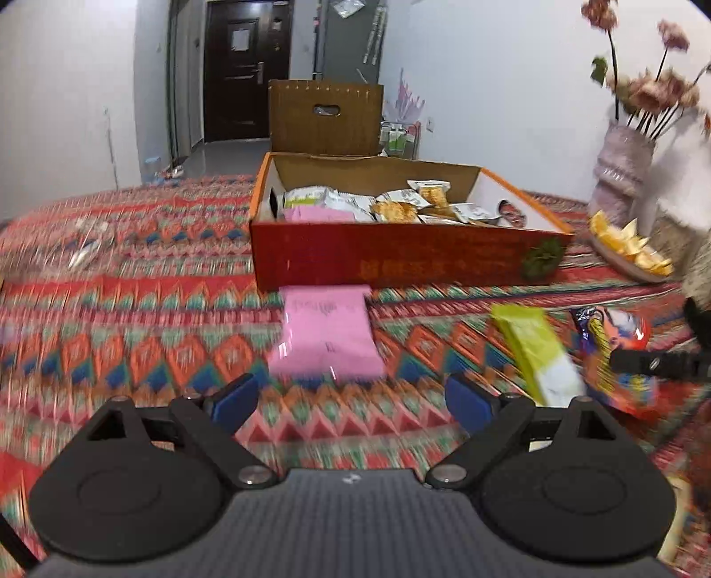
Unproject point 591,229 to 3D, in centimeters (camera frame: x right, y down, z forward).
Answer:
(38.3, -10.8, 42.8)

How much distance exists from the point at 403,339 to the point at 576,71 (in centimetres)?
101.2

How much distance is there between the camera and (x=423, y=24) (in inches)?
58.40

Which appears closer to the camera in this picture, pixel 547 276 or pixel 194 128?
pixel 547 276

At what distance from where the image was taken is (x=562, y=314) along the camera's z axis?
28.9cm

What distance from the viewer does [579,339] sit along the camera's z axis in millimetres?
256

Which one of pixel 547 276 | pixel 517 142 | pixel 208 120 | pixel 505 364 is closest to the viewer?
pixel 505 364

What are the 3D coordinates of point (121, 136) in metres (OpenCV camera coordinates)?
(-1.739, -1.199, 1.819)

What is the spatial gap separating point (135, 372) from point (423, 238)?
24.1 centimetres

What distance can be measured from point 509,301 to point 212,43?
4.654 metres

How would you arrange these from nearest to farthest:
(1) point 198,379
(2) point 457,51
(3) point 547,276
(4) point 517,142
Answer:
(1) point 198,379, (3) point 547,276, (4) point 517,142, (2) point 457,51

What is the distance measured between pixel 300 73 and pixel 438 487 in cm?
466.1

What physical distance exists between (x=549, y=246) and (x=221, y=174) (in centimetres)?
305.3

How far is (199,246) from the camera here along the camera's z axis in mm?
327

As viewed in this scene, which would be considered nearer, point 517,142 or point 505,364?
point 505,364

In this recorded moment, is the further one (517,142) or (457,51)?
(457,51)

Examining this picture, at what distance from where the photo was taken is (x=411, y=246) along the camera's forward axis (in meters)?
0.266

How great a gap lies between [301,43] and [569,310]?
4.536 meters

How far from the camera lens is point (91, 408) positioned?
15.9 cm

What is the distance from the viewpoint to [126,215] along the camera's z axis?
1.256 feet

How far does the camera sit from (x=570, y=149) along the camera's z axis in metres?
0.762

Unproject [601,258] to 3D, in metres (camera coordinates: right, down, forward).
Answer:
(0.384, -0.059, 0.409)

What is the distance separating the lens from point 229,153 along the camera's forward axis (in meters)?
3.382
